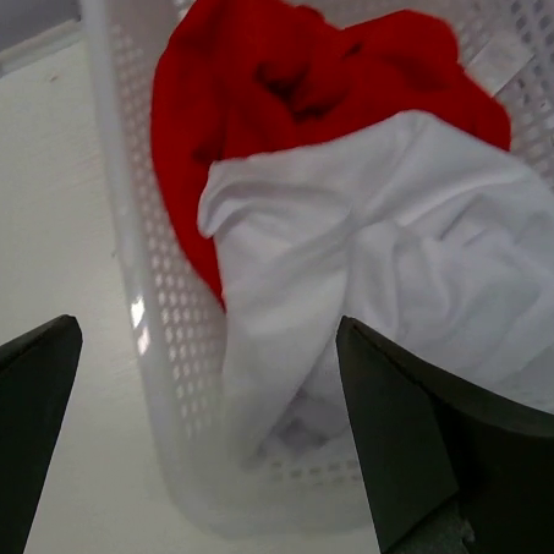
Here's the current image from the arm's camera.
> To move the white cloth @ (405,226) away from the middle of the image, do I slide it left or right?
Right
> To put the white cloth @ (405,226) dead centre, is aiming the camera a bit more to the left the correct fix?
No
